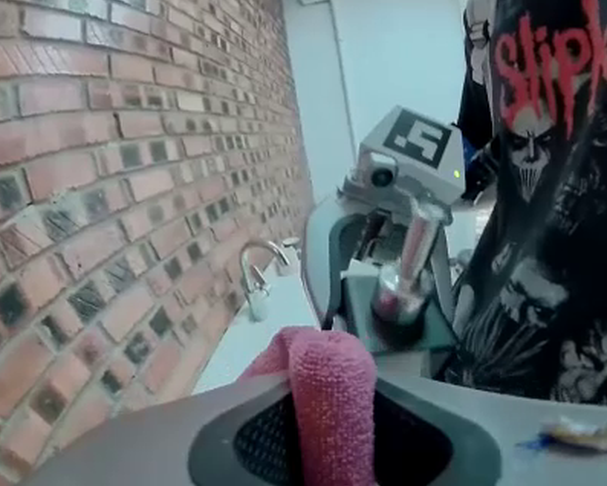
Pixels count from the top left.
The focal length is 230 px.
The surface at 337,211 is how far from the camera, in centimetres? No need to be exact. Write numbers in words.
seventeen centimetres
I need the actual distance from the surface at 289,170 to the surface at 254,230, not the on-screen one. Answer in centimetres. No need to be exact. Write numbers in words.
sixty-one centimetres
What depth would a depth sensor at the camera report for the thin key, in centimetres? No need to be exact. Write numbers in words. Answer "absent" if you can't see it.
absent
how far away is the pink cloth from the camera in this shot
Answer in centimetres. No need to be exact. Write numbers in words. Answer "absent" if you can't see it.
seven centimetres
